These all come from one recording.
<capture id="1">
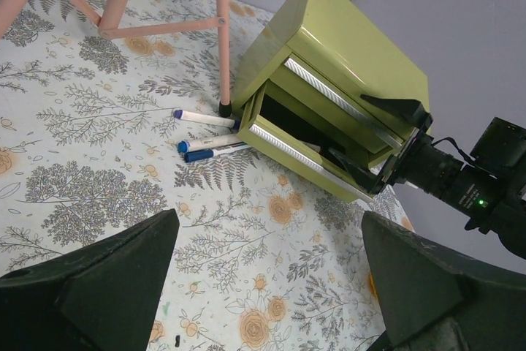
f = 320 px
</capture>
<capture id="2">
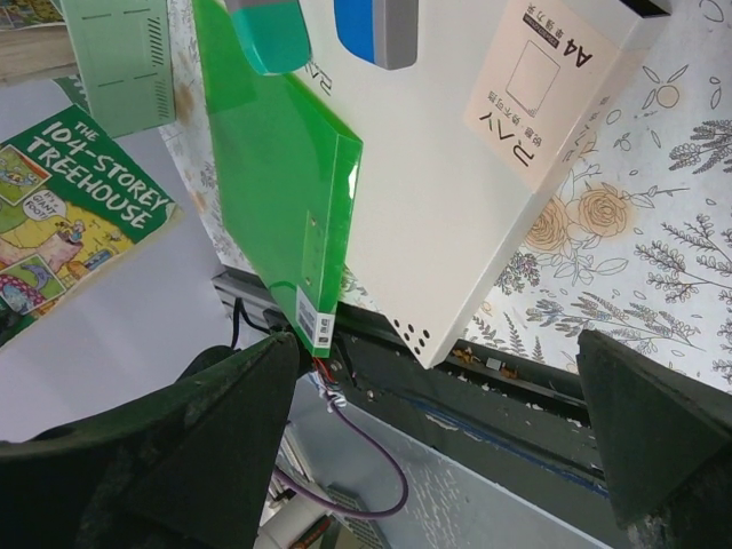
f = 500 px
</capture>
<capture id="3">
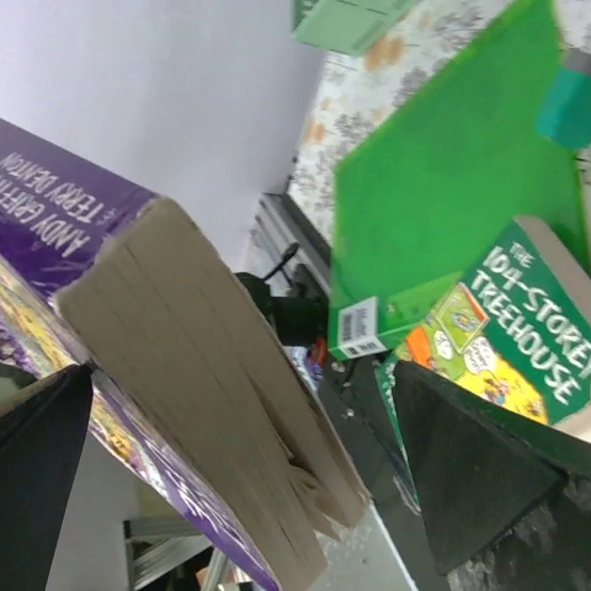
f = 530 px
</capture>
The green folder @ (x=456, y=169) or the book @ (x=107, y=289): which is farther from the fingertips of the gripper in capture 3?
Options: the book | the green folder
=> the green folder
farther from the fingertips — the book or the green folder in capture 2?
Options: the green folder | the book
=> the book
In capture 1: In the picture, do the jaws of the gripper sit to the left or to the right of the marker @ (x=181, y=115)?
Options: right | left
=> right
